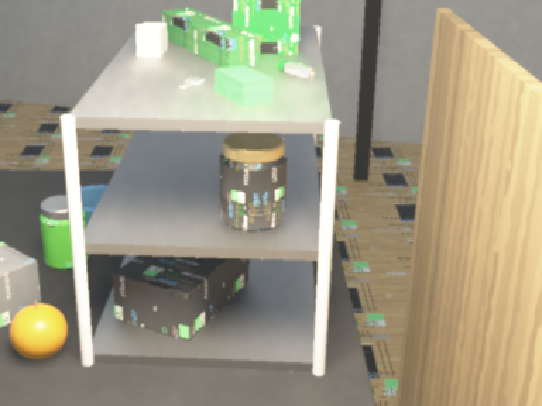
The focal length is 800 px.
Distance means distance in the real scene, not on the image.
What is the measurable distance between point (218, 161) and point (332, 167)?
0.311 metres

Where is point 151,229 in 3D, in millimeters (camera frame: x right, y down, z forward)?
(-135, 30, 901)

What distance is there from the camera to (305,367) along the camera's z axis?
0.926 m

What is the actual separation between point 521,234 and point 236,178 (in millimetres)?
355

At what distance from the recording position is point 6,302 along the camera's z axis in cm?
98.6

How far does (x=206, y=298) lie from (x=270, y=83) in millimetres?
283

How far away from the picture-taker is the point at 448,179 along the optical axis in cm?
130.7

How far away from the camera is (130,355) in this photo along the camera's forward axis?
36.42 inches

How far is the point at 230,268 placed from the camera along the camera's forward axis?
40.31 inches

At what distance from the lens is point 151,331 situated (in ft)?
3.185

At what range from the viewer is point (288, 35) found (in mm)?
1046

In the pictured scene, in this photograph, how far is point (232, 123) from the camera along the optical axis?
2.644ft

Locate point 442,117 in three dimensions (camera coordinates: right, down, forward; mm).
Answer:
(283, -142, 1343)

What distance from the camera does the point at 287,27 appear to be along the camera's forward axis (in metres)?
1.041

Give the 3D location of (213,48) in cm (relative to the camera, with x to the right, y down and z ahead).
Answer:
(-7.2, -19.4, 99.8)
